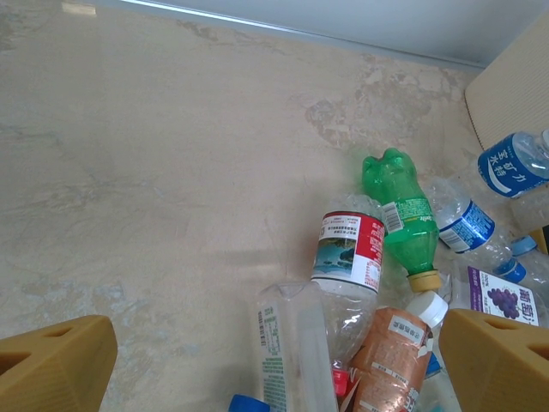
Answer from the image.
> In the camera image, which way does the gripper travel when it goes straight from the blue cap at (523, 245) over to the green bottle at (389, 176): left or right?
A: right
B: left
B
> Which way should I push the green bottle at (389, 176) to get it closer to the blue cap at (523, 245): left or right, from the camera's view?
A: right
B: left
A
